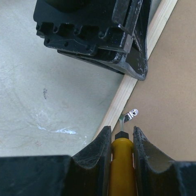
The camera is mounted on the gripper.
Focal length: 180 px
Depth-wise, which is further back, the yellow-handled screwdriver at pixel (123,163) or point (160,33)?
Point (160,33)

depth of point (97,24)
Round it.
~10 cm

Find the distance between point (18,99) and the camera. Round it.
~22 cm

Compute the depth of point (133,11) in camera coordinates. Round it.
~11 cm

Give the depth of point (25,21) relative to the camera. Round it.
~21 cm

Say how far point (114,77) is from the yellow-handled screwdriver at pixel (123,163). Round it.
~12 cm

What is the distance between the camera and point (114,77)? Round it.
~21 cm

